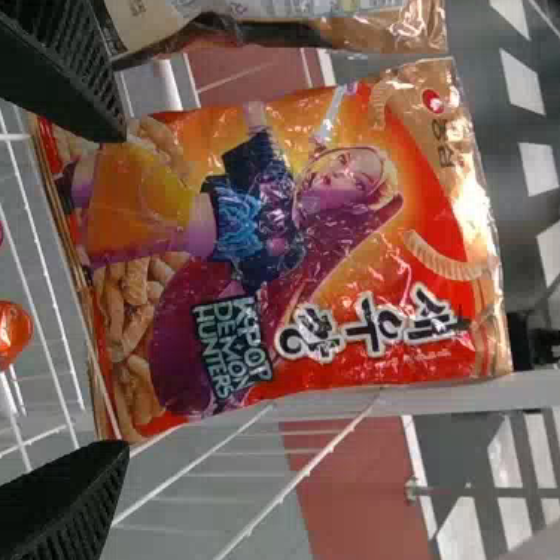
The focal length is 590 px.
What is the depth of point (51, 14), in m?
0.117
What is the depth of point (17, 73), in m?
0.121
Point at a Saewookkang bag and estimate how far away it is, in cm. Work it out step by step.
Position in the image: (294, 243)
Edges: (76, 282), (489, 208)
Size in the image = sqrt((489 - 76)^2 + (282 - 208)^2) = 420 px
Physical size: about 20.5 cm
Distance from the camera = focal length * physical size / size in the image = 590 * 20.5 / 420 = 28.8 cm
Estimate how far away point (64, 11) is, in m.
0.121
